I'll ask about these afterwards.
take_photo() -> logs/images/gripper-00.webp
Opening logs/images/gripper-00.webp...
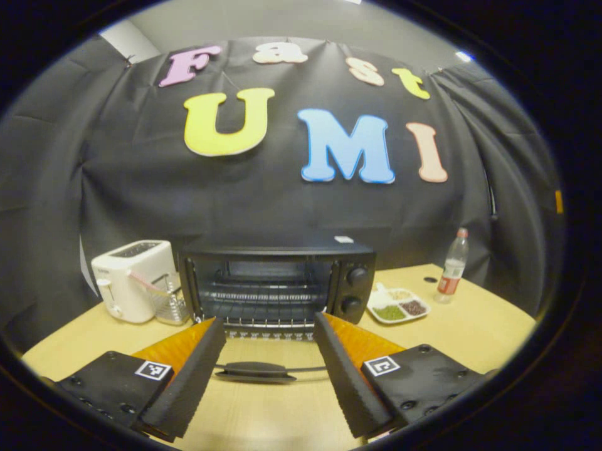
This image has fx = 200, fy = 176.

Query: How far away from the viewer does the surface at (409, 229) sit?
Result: 72.6 centimeters.
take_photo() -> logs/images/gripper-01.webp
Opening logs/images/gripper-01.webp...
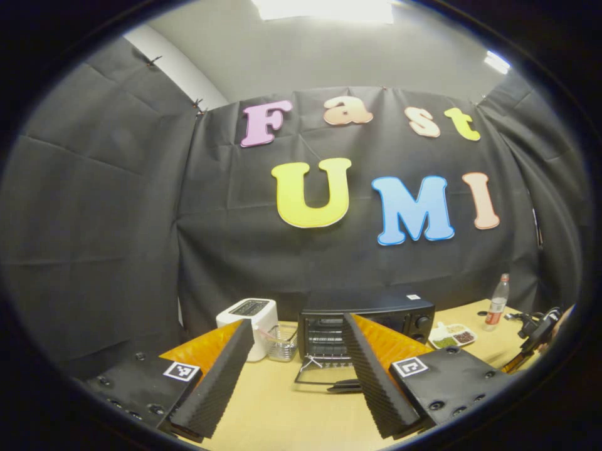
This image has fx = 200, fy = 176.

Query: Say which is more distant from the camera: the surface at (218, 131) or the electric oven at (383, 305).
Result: The surface at (218, 131).
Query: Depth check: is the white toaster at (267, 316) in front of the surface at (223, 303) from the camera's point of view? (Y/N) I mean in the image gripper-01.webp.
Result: Y.
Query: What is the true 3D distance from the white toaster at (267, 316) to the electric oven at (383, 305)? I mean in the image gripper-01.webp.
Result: 33.8 centimeters.
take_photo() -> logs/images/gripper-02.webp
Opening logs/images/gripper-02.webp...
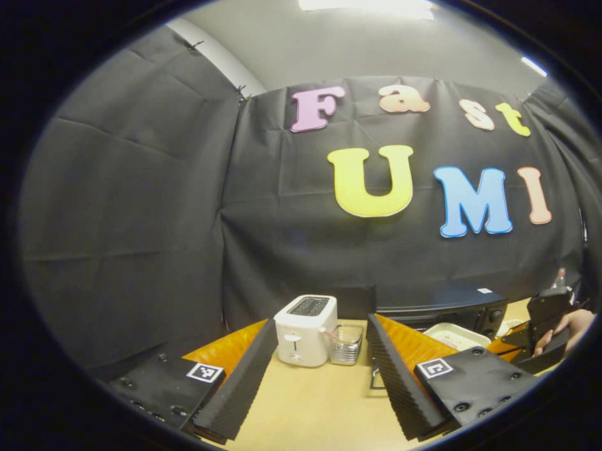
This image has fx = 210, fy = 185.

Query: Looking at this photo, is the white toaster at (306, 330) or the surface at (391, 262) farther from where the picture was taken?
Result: The surface at (391, 262).
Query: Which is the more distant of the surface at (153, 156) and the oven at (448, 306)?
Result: The surface at (153, 156).
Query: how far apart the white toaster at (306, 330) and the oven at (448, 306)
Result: 34.0 centimeters.
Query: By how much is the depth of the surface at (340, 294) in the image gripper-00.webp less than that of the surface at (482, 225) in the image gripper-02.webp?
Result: 21.0 centimeters.
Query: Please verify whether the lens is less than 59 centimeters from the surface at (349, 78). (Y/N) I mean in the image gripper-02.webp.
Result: N.
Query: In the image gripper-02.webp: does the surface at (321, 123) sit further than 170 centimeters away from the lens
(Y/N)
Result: N.
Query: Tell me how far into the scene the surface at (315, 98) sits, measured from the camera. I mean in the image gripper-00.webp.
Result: 64.7 centimeters.
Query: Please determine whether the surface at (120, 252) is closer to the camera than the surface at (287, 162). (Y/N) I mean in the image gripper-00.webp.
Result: Y.
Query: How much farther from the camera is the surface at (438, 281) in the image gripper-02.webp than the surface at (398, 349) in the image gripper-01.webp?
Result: 52.8 centimeters.
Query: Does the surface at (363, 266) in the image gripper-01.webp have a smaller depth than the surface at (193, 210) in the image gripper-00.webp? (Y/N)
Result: N.
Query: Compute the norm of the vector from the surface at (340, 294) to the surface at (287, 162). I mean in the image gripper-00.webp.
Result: 49.6 centimeters.
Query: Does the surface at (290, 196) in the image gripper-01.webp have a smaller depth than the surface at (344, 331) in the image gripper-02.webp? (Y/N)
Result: N.
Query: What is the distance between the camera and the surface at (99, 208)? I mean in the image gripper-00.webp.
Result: 50.7 centimeters.
